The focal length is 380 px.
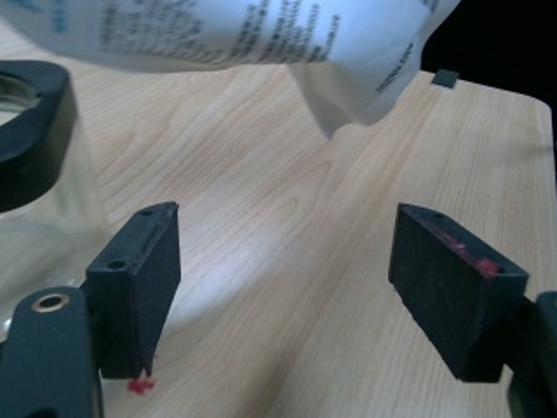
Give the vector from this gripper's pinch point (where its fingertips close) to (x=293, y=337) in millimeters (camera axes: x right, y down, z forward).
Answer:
(5, 43, 37)

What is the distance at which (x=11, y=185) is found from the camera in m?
0.09

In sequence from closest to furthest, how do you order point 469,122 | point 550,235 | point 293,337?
point 293,337, point 550,235, point 469,122

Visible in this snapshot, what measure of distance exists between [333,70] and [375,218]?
4.24 inches

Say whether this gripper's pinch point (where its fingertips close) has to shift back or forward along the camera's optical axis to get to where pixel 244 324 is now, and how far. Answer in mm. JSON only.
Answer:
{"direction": "forward", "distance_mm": 38}

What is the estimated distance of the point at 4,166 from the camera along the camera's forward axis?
86mm

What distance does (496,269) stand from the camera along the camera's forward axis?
0.229 ft

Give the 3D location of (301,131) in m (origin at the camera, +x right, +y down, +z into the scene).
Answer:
(0.017, -0.057, 0.282)

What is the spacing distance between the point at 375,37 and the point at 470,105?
27.4 cm

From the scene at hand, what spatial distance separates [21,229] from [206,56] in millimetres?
135

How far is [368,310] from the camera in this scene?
0.17m

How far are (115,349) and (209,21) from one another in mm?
88

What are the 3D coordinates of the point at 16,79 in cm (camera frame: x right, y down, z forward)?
(-9.0, -4.4, 12.2)

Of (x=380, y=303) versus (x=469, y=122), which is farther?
(x=469, y=122)

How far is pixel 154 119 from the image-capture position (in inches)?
10.85

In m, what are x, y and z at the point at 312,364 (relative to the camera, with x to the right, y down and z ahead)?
(0.012, 0.059, 0.143)

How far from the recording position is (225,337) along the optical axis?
0.15 metres

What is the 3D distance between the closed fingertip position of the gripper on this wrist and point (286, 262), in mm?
70

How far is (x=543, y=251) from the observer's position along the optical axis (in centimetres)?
20.9

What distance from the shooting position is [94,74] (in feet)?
1.07

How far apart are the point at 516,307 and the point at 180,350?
112mm

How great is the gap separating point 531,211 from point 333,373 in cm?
17.2

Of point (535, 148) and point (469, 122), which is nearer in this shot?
point (535, 148)

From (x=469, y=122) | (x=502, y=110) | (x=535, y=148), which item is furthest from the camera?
(x=502, y=110)

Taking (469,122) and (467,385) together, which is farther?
(469,122)

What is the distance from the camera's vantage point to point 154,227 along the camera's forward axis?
85mm

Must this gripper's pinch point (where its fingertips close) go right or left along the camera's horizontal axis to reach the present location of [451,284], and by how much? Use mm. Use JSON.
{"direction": "right", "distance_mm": 34}
